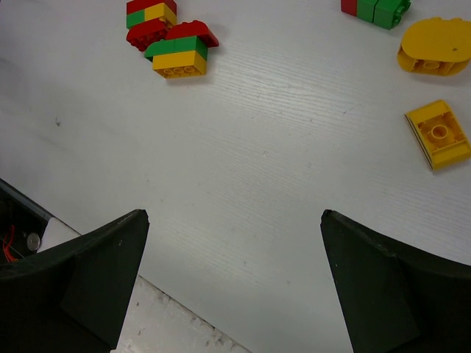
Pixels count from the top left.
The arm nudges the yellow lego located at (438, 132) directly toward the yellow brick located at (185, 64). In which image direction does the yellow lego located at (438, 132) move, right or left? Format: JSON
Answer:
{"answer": "left"}
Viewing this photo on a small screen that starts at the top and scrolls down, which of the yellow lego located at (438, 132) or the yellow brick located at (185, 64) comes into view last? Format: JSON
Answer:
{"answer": "the yellow lego"}
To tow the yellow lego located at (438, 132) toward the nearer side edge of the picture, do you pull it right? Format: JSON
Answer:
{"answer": "yes"}
